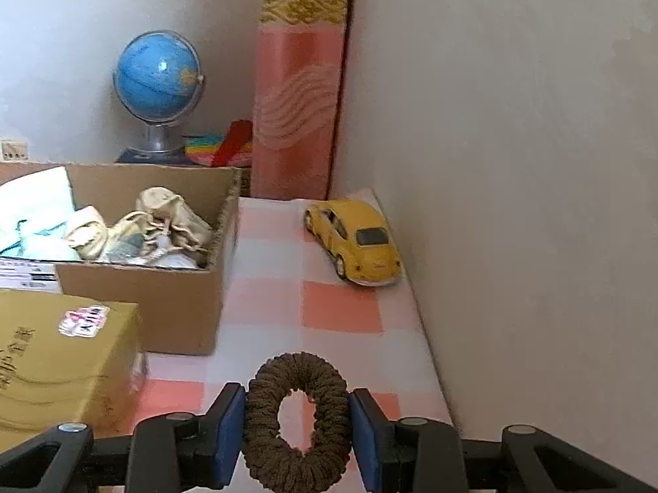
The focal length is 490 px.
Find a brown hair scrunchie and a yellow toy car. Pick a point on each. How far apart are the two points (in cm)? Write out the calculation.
Brown hair scrunchie: pixel (290, 472), depth: about 12.5 cm
Yellow toy car: pixel (349, 229), depth: about 37.1 cm
Offset across the image: about 10.1 cm
Depth offset = 37.1 - 12.5 = 24.6 cm
Total distance = sqrt(offset across the image^2 + depth offset^2) = sqrt(10.1^2 + 24.6^2) = 26.6 cm
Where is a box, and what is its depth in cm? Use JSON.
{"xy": [181, 303], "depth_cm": 26.6}
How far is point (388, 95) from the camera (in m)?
0.48
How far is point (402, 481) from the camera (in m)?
0.09
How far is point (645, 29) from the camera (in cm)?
11.6
